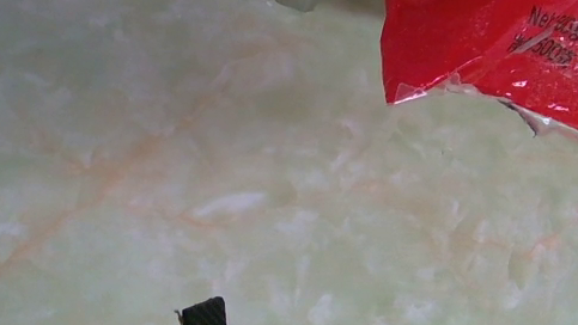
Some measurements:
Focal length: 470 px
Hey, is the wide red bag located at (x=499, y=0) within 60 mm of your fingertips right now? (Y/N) N
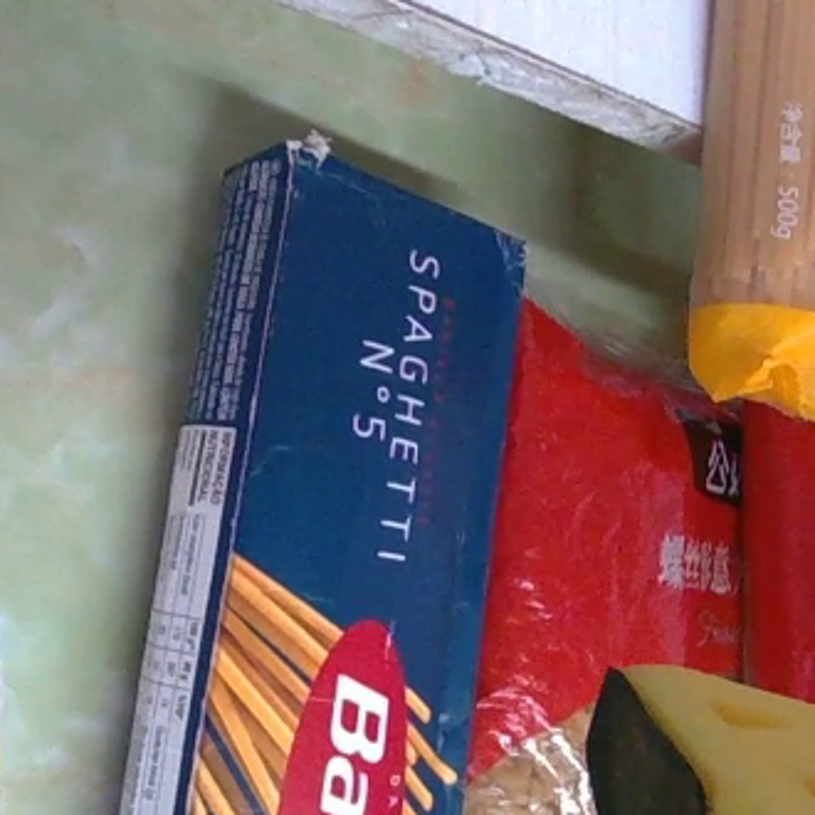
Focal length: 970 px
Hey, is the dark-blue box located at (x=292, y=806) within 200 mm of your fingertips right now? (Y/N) Y
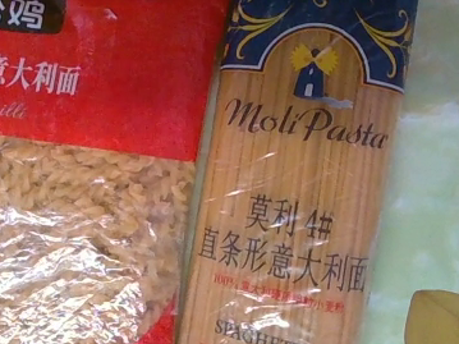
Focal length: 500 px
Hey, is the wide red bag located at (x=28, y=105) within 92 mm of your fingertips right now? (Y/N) N
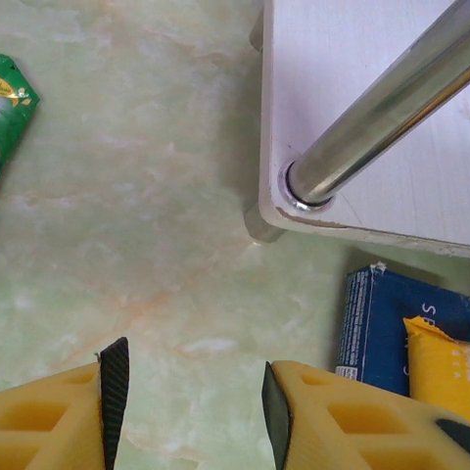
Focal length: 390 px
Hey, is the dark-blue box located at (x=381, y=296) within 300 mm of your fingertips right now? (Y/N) Y
